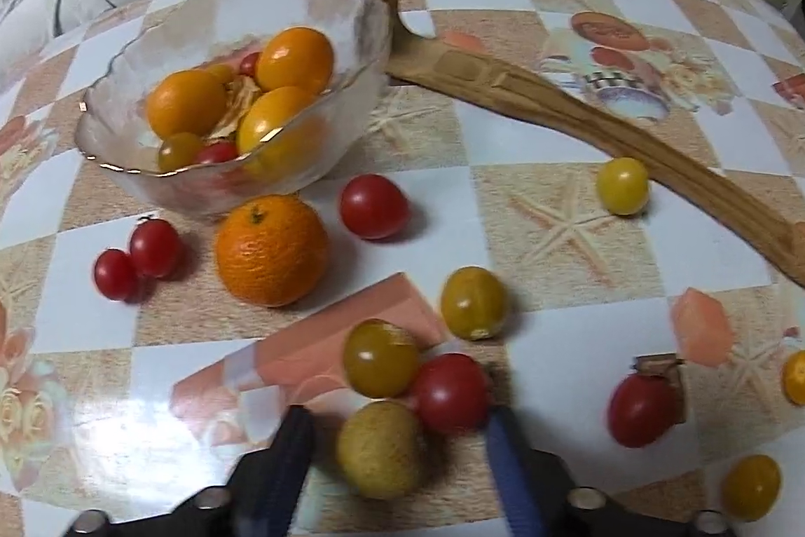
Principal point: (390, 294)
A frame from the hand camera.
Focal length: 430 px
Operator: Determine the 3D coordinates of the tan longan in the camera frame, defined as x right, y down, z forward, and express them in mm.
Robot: [-4, 36, 104]
